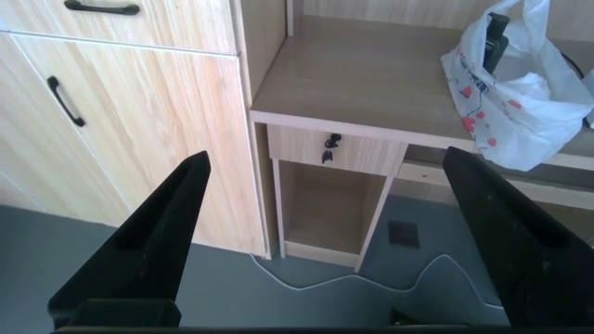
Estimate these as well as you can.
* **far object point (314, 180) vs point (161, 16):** point (314, 180)
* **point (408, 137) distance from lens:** 550 millimetres
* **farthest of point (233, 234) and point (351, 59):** point (233, 234)
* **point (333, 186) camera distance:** 1101 millimetres
